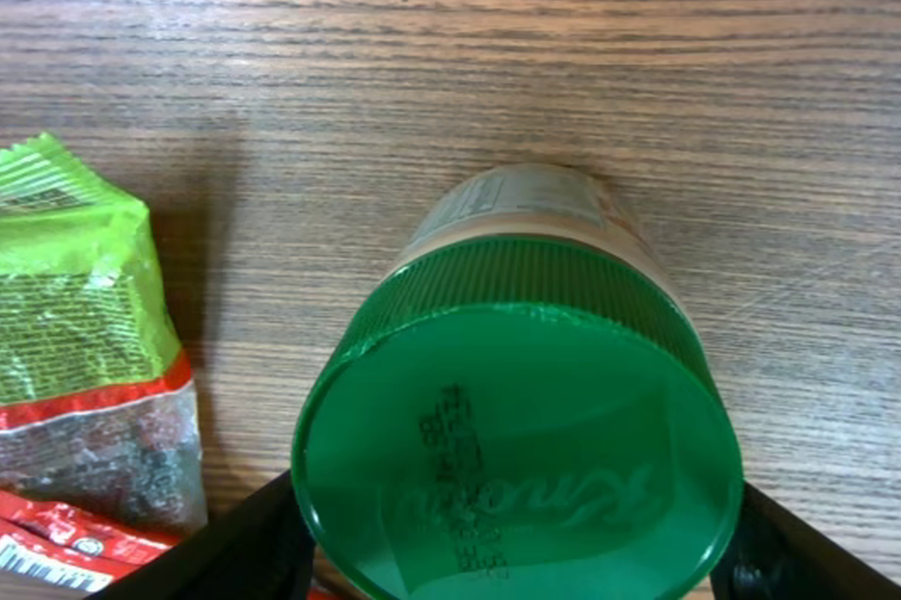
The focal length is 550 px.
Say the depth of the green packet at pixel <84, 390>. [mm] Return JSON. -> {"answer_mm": 153}
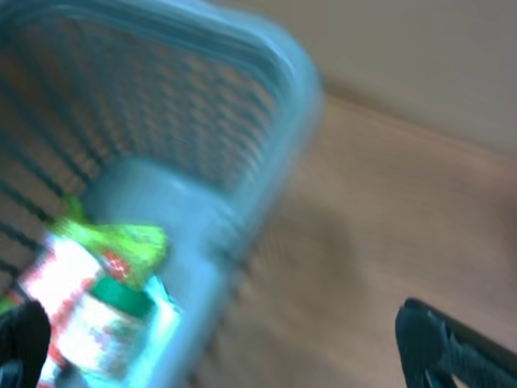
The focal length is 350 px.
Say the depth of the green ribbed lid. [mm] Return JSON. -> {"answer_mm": 350}
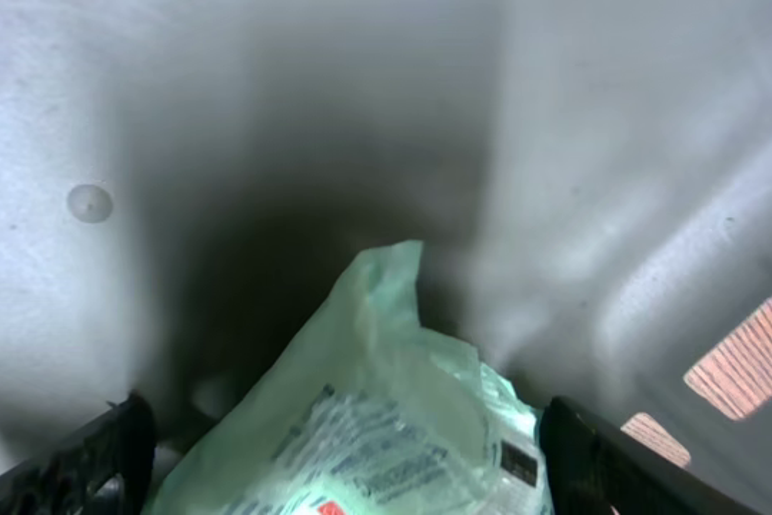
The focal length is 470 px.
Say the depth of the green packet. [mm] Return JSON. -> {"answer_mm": 77}
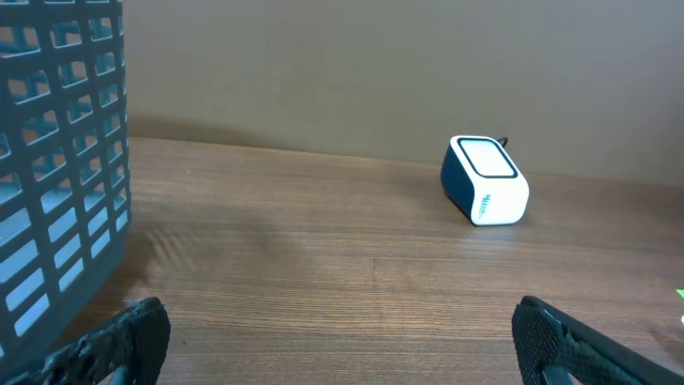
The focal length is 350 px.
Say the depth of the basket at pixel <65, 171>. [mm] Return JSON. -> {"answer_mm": 218}
